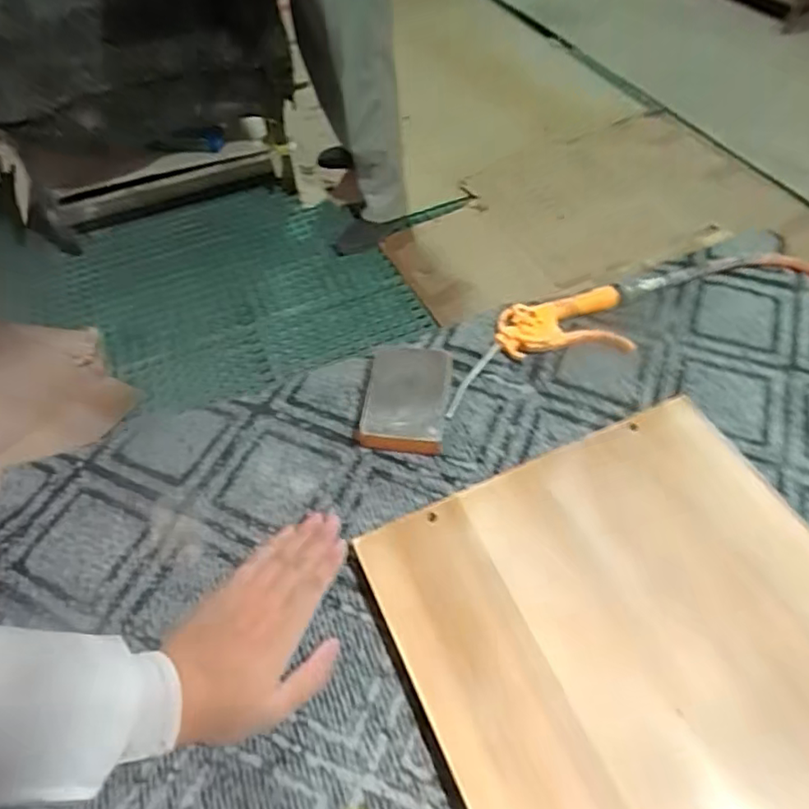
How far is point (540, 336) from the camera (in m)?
0.554
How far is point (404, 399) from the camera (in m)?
0.509
